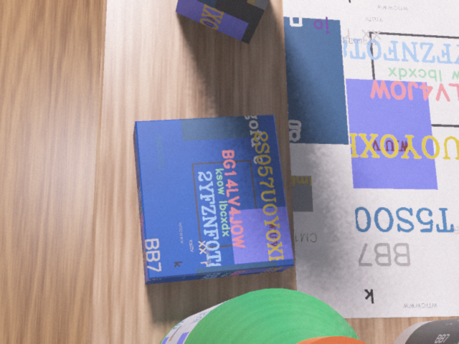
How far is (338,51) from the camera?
15.97 inches

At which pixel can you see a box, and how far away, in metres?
(211, 198), 0.343 metres

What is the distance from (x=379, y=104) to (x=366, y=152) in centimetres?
3.1

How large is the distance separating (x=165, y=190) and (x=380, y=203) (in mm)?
125

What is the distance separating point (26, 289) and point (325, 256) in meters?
0.758

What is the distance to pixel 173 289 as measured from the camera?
0.354m

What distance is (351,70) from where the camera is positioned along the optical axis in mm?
404

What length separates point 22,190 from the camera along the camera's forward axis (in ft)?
3.497

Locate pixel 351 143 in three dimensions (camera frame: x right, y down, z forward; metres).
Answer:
(0.069, -0.016, 0.392)

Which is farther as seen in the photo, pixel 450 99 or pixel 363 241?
pixel 450 99

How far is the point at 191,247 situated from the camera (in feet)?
1.098

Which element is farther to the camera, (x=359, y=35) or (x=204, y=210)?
(x=359, y=35)

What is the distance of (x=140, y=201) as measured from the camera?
0.347 meters

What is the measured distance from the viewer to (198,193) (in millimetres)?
342

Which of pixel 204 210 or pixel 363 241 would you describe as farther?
pixel 363 241

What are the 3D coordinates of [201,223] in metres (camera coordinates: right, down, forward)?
(-0.014, 0.025, 0.338)

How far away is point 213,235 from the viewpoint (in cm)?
33.8

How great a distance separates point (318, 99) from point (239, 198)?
0.287 feet
